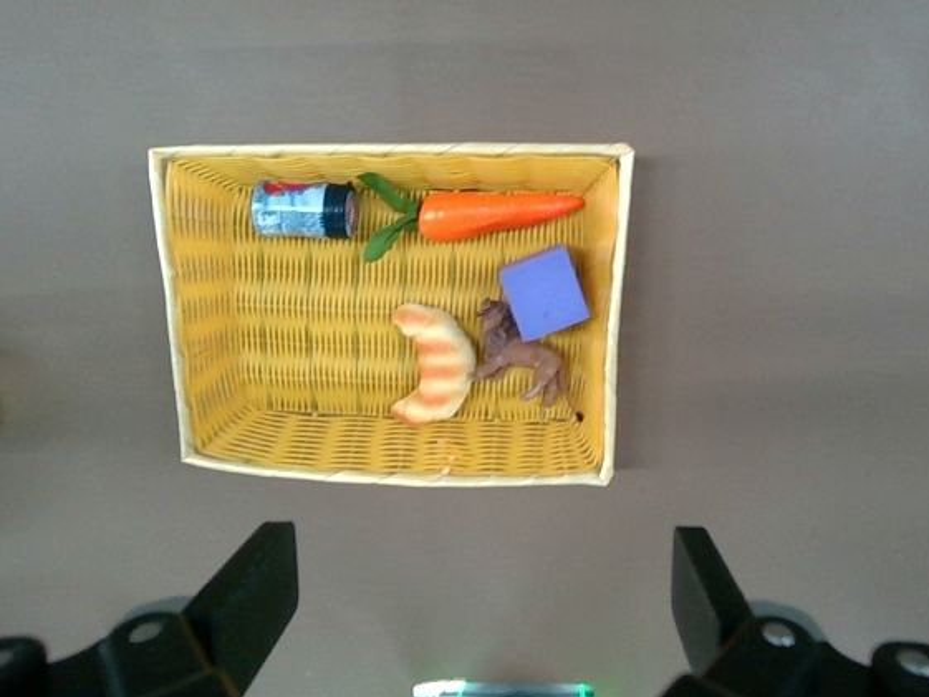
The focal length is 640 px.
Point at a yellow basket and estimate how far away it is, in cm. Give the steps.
Pixel: (389, 154)
Opposite edges: (168, 315), (620, 315)
Size in the image = 620 - 168 = 452 px
Real size ≈ 38.8 cm
Depth = focal length · real size / size in the image = 640 · 38.8 / 452 = 54.9 cm
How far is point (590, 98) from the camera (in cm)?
55.2
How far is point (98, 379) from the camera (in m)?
0.626
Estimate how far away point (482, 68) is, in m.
0.551
